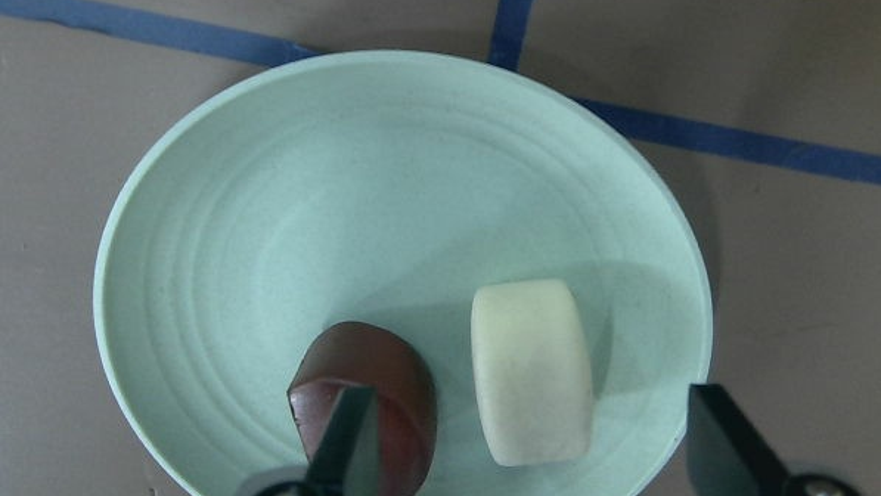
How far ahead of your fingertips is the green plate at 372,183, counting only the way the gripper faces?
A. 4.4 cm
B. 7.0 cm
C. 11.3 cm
B. 7.0 cm
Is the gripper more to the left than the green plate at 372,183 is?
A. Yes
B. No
B. No
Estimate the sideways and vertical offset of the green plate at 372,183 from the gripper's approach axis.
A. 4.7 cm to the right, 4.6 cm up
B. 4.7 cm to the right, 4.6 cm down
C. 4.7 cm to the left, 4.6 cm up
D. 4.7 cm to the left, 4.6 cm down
C. 4.7 cm to the left, 4.6 cm up
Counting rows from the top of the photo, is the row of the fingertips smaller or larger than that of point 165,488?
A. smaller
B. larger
A. smaller
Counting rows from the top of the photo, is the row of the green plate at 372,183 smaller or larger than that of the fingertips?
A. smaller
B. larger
A. smaller
